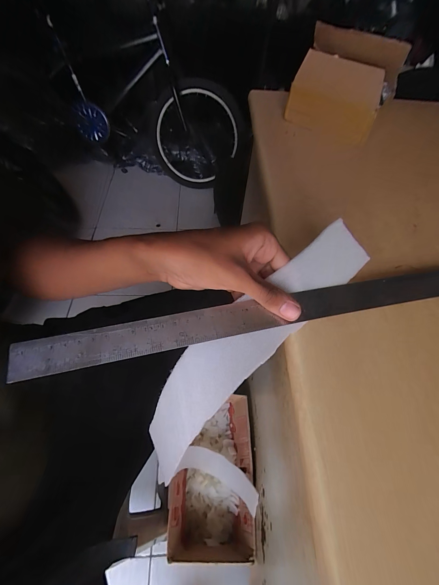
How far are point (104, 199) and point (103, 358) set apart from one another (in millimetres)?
1781

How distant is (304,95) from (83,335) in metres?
0.472

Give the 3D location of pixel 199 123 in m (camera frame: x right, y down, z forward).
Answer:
(-0.098, -0.824, 1.284)

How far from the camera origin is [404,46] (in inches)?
13.34

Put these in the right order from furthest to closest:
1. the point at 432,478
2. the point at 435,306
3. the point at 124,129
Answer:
1. the point at 124,129
2. the point at 435,306
3. the point at 432,478

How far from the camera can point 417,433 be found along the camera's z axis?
194mm

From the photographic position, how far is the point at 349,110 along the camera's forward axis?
405mm

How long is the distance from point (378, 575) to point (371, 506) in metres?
0.031

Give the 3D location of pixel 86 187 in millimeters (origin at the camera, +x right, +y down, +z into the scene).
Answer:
(-834, -661, 1657)

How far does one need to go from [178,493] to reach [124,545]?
12.08 inches

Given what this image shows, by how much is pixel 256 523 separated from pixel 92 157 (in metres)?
1.756

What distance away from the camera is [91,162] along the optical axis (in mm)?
1528

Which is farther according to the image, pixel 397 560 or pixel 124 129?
pixel 124 129

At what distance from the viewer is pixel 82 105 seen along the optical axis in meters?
1.220

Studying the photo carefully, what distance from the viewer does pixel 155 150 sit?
1440 millimetres

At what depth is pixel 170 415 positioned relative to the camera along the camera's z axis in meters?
0.234

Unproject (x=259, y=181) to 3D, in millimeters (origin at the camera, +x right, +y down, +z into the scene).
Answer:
(84, -232, 550)

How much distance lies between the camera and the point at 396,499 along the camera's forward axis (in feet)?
0.559

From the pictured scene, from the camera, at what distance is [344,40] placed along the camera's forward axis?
366 mm

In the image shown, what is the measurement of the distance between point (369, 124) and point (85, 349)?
0.484 meters

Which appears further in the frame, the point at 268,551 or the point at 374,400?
the point at 268,551

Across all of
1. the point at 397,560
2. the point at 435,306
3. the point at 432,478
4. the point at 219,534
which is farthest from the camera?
the point at 219,534
